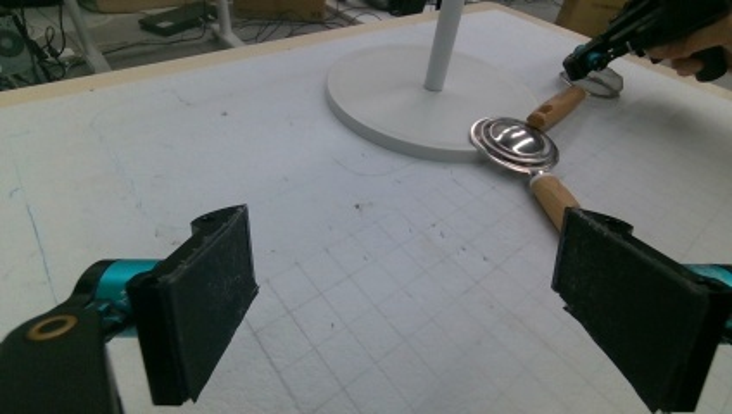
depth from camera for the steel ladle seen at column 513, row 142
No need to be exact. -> I'd estimate 30cm.
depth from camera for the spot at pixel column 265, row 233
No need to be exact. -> I'd estimate 23cm.
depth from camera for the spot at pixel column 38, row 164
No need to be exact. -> I'd estimate 25cm.
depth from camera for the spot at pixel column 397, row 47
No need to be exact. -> I'd estimate 43cm.
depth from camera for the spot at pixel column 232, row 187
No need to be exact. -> I'd estimate 26cm.
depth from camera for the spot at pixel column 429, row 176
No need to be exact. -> I'd estimate 29cm.
